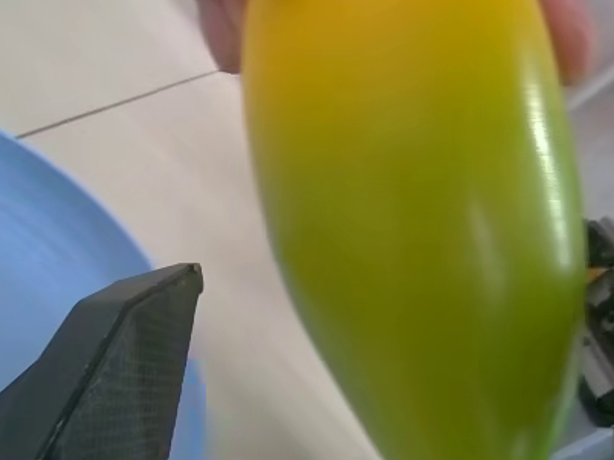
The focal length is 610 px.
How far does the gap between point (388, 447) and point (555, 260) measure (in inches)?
1.49

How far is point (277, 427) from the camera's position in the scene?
0.302 metres

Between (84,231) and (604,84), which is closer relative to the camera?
(84,231)

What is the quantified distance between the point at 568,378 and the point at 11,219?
220 millimetres

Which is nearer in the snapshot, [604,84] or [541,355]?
[541,355]

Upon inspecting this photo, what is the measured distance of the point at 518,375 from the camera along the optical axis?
7.8cm

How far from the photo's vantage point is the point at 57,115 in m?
0.315

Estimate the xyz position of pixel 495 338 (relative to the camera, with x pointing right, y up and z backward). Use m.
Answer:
(0.024, -0.014, -0.076)

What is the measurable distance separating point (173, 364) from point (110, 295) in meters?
0.015

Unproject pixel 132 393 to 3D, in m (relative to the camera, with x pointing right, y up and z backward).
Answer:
(-0.021, -0.020, -0.075)

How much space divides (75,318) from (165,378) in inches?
0.67

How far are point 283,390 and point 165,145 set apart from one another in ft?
0.543

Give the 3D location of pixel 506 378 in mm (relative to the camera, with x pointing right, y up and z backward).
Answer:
(26, -20, -78)

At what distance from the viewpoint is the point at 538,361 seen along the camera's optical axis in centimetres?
7.8

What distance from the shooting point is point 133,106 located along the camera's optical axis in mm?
377

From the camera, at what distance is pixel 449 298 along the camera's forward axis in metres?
0.076

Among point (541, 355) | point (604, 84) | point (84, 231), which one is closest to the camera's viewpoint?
point (541, 355)

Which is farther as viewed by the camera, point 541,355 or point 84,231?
point 84,231

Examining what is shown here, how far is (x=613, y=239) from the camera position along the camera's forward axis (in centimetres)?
22.0

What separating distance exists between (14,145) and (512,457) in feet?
0.726

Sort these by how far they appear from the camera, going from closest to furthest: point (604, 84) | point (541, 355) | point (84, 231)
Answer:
point (541, 355) < point (84, 231) < point (604, 84)

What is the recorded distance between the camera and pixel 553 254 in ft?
0.254

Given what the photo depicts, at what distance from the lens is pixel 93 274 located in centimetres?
25.4
